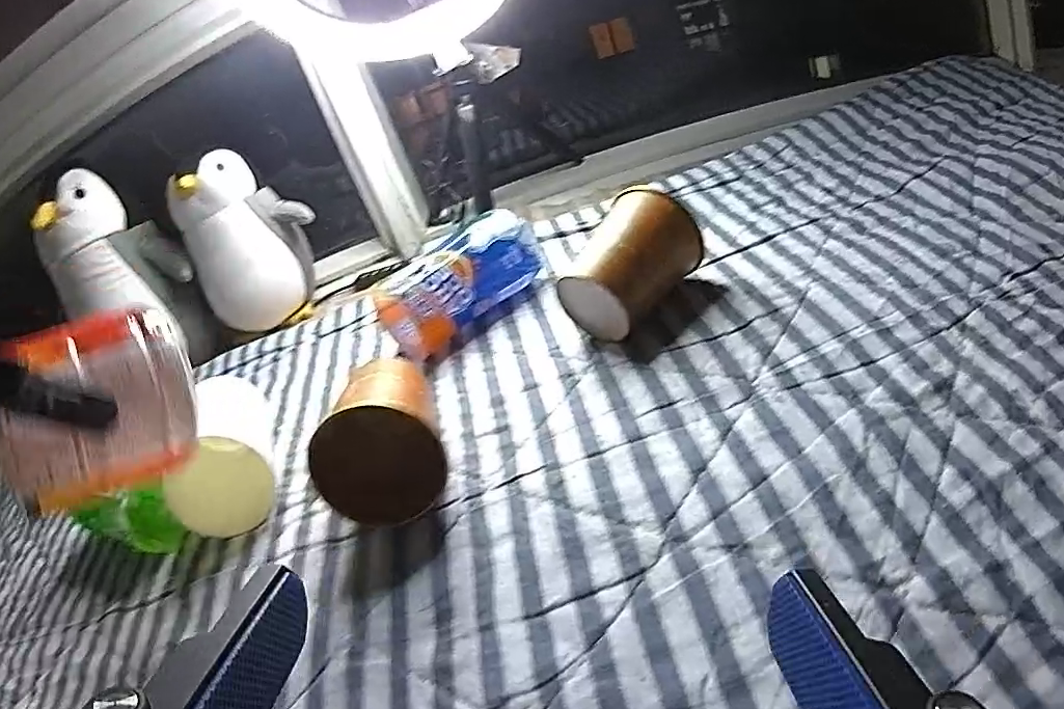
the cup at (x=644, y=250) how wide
~2.4 in
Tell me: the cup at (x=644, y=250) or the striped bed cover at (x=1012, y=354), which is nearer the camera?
the striped bed cover
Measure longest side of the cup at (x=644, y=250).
~4.1 in
